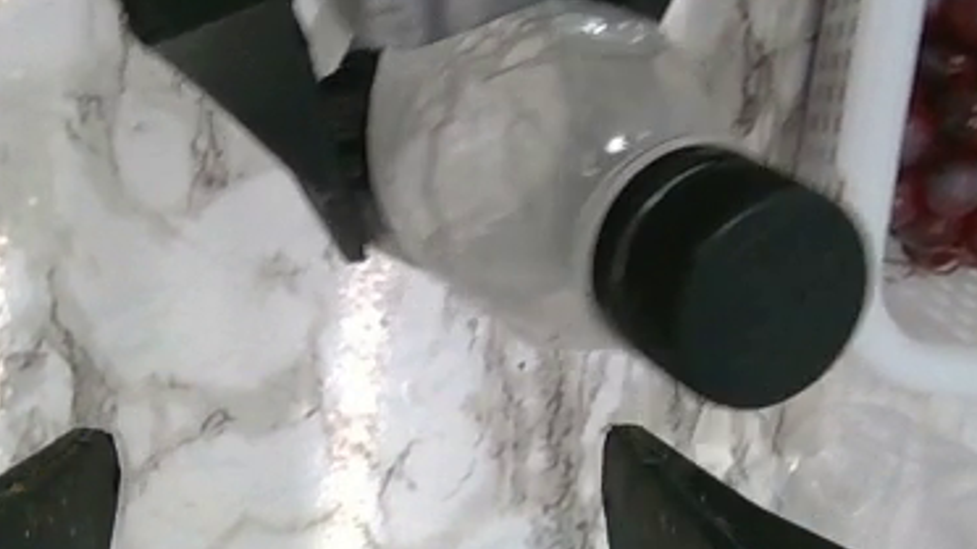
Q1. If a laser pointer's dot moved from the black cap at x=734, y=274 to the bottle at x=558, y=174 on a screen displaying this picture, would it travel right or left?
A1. Left

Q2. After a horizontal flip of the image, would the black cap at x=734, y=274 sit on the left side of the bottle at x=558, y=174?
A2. Yes

